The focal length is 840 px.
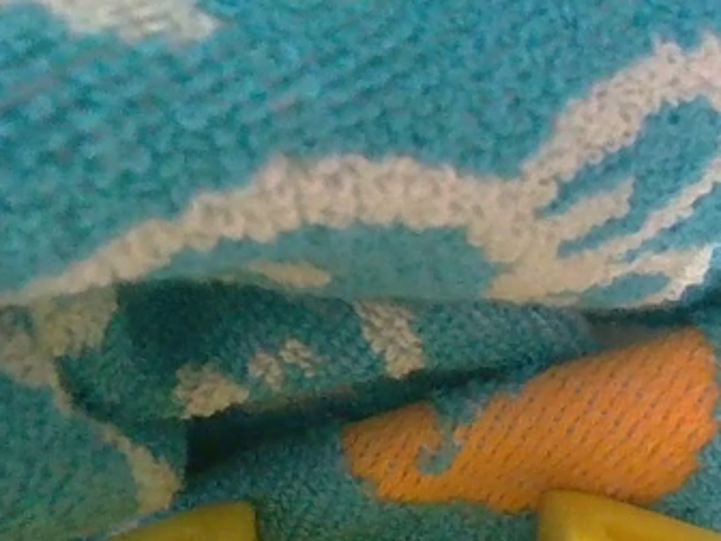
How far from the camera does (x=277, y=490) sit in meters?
0.090

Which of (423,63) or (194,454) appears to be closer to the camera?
(423,63)

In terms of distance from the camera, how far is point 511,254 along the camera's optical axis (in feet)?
0.240

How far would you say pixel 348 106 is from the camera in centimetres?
6.3

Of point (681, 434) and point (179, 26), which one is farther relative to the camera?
point (681, 434)

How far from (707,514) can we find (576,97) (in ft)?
0.151

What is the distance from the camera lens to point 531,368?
0.293 feet

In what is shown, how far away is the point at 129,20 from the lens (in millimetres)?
61

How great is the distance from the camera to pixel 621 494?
88 millimetres

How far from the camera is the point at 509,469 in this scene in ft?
0.290

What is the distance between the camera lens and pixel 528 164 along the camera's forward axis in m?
0.068

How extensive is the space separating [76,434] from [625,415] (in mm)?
53

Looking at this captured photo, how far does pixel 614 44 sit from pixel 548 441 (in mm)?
41

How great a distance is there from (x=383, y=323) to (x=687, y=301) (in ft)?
0.109

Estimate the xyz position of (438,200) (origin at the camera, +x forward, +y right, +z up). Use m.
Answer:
(0.067, 0.006, 0.006)

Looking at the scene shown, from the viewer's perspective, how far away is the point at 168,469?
8.4 centimetres

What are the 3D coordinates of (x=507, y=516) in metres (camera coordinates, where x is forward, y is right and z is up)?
(0.090, 0.016, -0.026)

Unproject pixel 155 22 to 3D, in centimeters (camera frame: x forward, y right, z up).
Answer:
(6.1, -1.5, 1.8)

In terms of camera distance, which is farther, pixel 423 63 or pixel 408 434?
pixel 408 434
